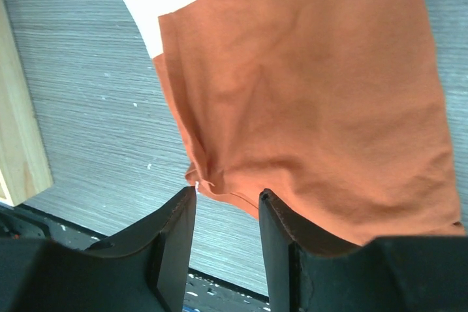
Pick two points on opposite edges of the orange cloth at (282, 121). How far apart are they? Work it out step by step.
True size ~ 16.0 cm
Endpoints: (181, 132), (444, 105)
Size in the image = sqrt((444 - 181)**2 + (132 - 105)**2) = 264 px
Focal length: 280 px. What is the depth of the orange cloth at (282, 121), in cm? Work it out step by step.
Depth = focal length * true size / size in the image = 280 * 16.0 / 264 = 17.0 cm
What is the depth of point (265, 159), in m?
0.200
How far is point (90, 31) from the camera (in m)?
0.222
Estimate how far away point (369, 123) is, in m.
0.161
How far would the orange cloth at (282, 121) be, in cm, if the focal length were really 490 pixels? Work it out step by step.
Depth = focal length * true size / size in the image = 490 * 16.0 / 264 = 29.7 cm
